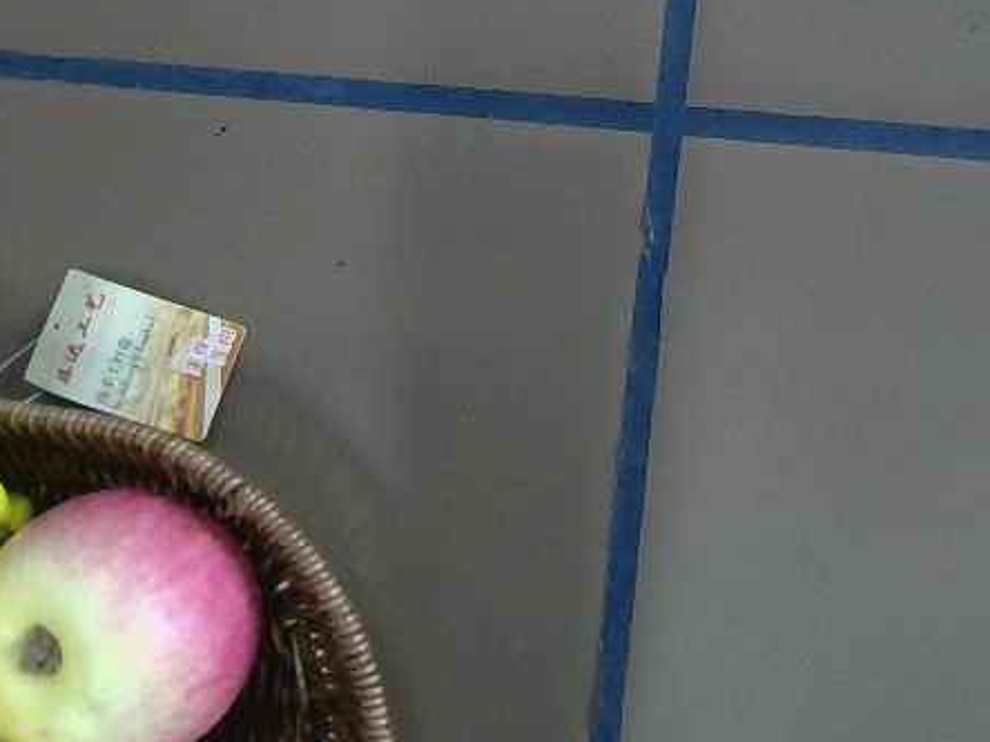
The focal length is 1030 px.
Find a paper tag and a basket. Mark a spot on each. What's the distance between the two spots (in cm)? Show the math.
Paper tag: pixel (128, 353), depth ≈ 35.9 cm
Basket: pixel (311, 703), depth ≈ 34.1 cm
Difference across the image ≈ 13.3 cm
Depth difference = 35.9 - 34.1 = 1.8 cm
Distance = √(difference across the image² + depth difference²) = √(13.3² + 1.8²) = 13.4 cm
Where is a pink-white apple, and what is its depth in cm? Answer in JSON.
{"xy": [112, 616], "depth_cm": 28.4}
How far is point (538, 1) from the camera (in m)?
0.354
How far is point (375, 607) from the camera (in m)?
0.356
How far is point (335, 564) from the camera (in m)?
0.358
